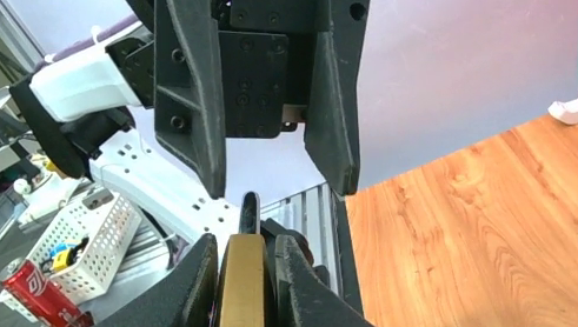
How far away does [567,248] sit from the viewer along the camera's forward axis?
527 mm

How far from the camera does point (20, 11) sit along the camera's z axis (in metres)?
0.72

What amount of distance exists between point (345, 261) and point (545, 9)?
1.443 feet

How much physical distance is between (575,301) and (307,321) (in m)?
0.48

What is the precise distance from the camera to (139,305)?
0.09m

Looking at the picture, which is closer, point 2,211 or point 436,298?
point 436,298

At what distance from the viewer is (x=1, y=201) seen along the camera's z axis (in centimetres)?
420.8

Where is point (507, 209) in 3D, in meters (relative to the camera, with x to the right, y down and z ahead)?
(0.261, 0.056, 0.612)

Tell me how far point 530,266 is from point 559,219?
0.239ft

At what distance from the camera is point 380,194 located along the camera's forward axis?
2.500 ft

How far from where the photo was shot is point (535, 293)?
50.2 centimetres

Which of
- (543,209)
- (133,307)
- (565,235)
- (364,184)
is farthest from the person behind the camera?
(364,184)

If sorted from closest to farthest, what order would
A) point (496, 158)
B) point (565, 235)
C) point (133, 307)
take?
1. point (133, 307)
2. point (565, 235)
3. point (496, 158)

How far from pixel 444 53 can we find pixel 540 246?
318 mm

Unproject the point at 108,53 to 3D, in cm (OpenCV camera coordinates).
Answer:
(-13.7, -8.3, 38.1)

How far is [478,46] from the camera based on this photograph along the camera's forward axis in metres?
0.73

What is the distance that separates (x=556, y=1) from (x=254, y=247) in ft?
2.40

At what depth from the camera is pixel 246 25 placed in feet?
0.74

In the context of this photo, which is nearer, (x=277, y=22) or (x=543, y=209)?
(x=277, y=22)

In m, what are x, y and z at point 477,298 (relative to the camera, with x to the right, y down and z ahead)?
(0.195, 0.140, 0.528)

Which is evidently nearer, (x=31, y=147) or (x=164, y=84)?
(x=164, y=84)

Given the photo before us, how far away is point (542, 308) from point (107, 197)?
937 mm

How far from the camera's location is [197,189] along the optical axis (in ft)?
1.75
